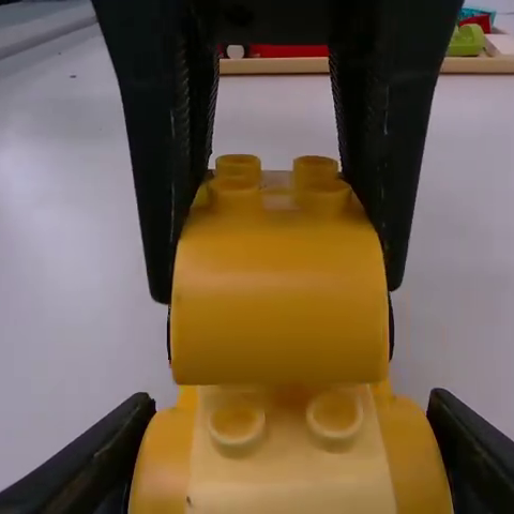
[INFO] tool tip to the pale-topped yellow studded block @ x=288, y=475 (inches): 1.1
